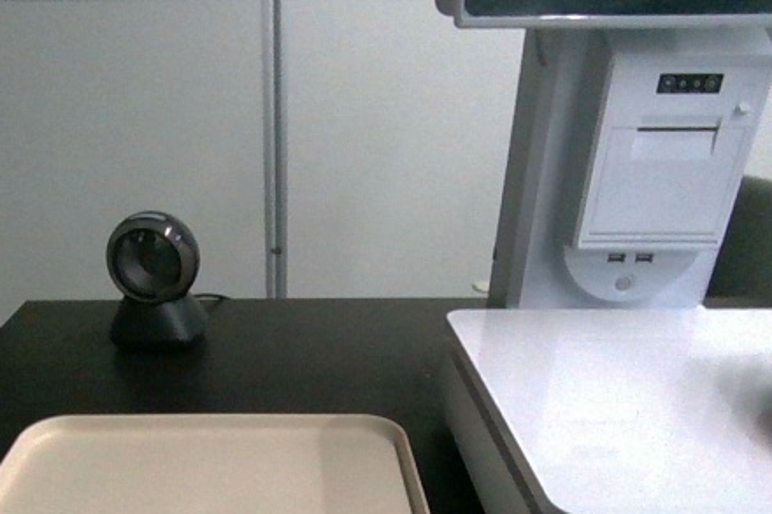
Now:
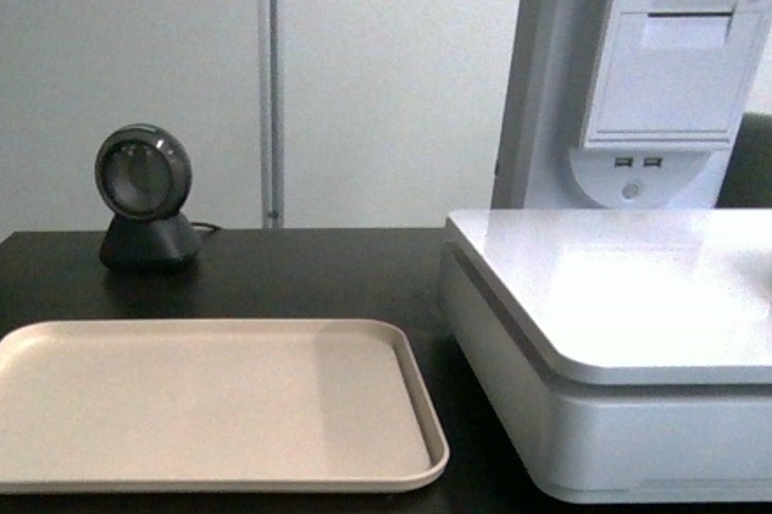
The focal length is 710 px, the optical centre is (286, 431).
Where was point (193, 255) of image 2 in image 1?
[201, 333]
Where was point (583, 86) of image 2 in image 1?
[576, 191]
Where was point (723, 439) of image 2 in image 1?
out of view
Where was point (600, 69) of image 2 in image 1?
[592, 177]
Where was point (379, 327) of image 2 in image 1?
[380, 422]
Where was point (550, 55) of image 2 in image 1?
[544, 158]
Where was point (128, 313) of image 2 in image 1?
[139, 400]
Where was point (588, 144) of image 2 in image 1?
[581, 244]
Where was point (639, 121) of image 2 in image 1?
[630, 224]
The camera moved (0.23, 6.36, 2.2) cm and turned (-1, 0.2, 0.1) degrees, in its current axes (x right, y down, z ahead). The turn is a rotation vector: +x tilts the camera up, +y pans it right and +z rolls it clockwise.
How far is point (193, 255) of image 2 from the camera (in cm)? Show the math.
In image 1: (201, 333)
Lens distortion: small
Corrected for the turn = (201, 333) rotated by (1, -0.2, -0.1) degrees = (198, 320)
Shift in y = 320 − 255 = 65 px
Pixels from centre = 320 − 431 = -111 px
Depth = (focal length × move down − pixels from centre × move ahead) ÷ shift = (710 × 6.36 − (-111) × 2.2) ÷ 65 = (4515.6 − (-244.2)) ÷ 65 = 4759.8 ÷ 65 = 73.2 cm
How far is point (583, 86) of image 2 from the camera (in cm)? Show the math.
In image 1: (576, 191)
Lens distortion: small
Corrected for the turn = (576, 191) rotated by (1, -0.2, -0.1) degrees = (574, 177)
Shift in y = 177 − 86 = 91 px
Pixels from centre = 177 − 431 = -254 px
Depth = (focal length × move down − pixels from centre × move ahead) ÷ shift = (710 × 6.36 − (-254) × 2.2) ÷ 91 = (4515.6 − (-558.8)) ÷ 91 = 5074.4 ÷ 91 = 55.8 cm
